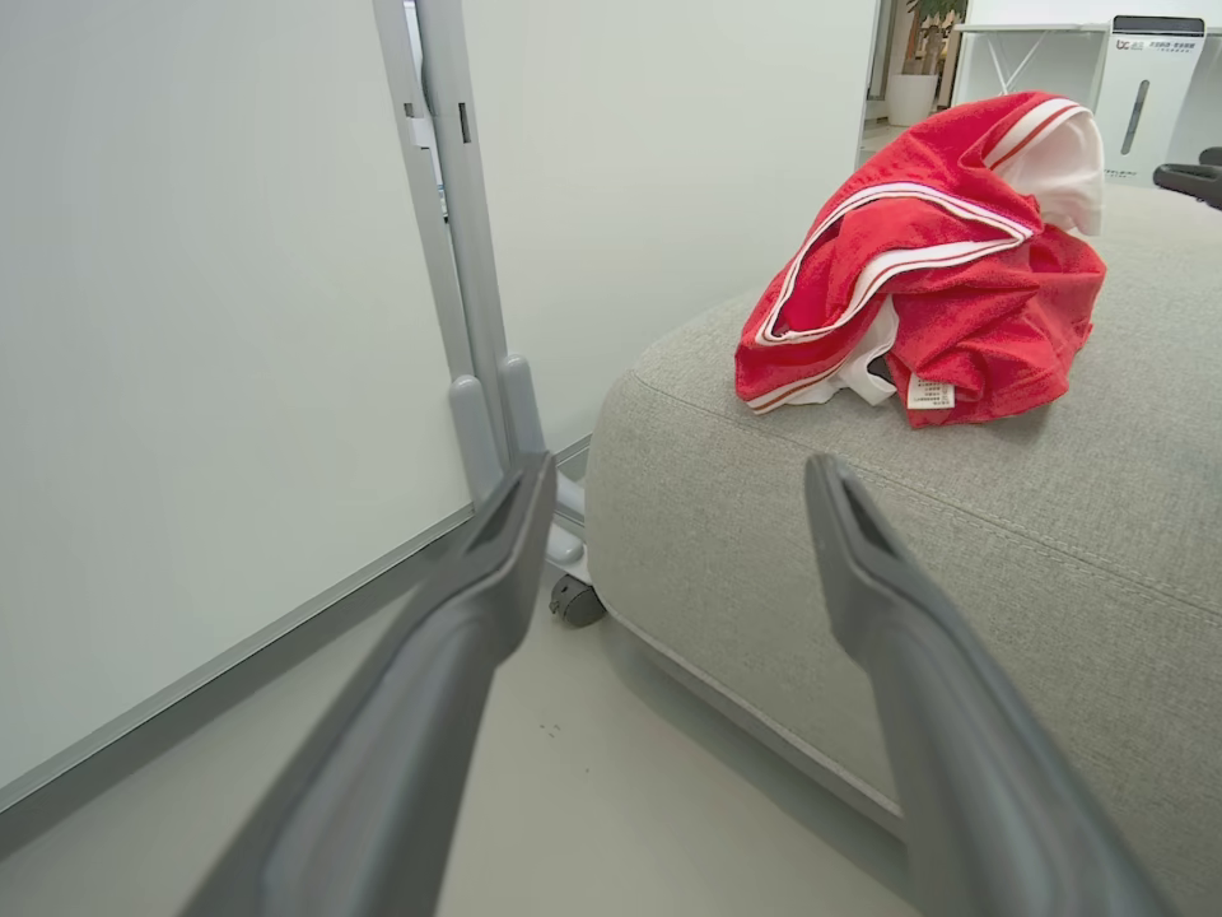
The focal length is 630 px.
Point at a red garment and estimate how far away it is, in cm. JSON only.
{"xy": [942, 278], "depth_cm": 33.9}
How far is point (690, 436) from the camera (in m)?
0.428
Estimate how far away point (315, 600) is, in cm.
61.9
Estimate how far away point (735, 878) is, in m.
0.468
